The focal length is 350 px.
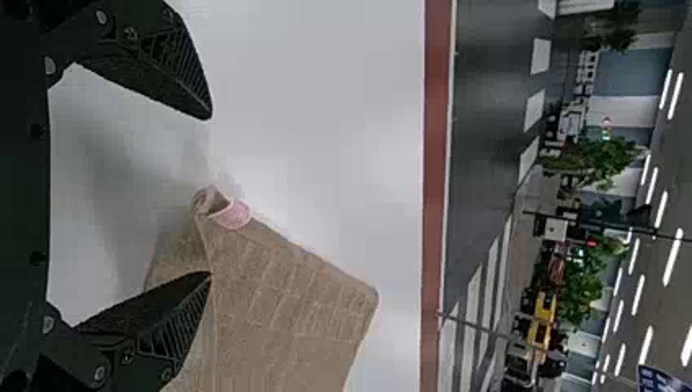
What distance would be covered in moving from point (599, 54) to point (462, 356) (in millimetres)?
12639

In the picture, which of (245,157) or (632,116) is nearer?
(245,157)

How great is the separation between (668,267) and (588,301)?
2.520m

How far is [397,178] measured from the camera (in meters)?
0.475

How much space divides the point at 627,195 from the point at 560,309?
5919 millimetres

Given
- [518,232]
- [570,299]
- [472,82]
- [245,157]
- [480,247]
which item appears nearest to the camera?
[245,157]

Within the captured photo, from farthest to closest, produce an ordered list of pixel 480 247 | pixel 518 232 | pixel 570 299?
pixel 570 299
pixel 518 232
pixel 480 247

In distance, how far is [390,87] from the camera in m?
0.427

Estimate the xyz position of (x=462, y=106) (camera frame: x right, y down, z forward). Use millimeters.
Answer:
(1043, -783, 3159)

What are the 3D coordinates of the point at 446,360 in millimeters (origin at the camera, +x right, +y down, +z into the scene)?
(1138, 1882, 3993)

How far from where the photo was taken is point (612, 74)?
1226.6cm

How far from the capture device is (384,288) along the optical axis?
50.2cm

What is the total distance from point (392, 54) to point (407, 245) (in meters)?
0.266

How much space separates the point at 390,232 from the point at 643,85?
616.53 inches

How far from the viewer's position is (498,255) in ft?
18.865

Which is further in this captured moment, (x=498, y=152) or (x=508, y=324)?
(x=508, y=324)

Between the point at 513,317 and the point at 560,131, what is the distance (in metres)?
4.361

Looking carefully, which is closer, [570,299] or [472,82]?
[472,82]

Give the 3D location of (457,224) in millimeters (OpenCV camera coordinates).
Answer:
(1137, 307, 3600)

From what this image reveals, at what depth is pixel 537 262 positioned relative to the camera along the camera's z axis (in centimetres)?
1053.3

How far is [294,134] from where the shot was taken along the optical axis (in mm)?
392

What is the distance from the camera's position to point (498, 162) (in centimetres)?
474.3

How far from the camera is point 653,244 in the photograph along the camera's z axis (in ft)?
27.992
